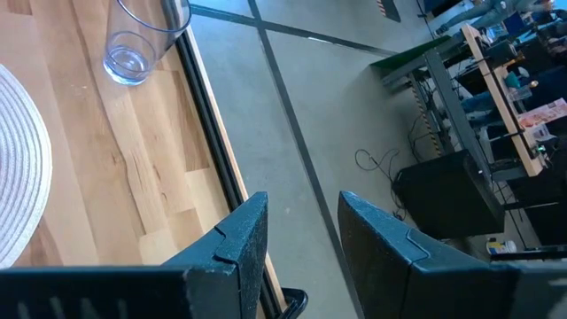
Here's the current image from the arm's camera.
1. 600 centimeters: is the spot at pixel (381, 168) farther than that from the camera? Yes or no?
no
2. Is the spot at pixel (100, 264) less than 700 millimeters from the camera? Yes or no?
yes
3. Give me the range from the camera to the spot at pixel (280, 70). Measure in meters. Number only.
2.038
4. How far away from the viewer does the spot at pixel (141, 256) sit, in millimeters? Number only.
368
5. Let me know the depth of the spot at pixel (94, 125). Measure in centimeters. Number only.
38.2
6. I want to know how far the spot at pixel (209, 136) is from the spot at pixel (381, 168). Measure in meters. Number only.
2.162
